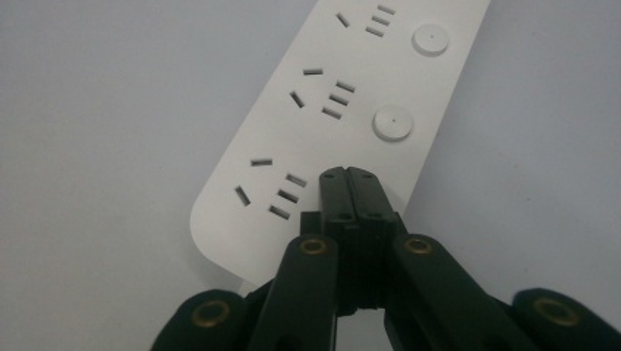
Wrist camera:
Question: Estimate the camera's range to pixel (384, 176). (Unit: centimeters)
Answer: 11.2 cm

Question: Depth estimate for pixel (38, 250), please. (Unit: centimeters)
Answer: 13.4 cm

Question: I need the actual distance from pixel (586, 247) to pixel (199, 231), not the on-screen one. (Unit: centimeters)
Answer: 15.9 cm

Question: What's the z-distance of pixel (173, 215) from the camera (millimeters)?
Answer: 139 mm

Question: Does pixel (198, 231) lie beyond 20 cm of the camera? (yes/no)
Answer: no

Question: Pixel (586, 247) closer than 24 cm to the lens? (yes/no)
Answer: yes

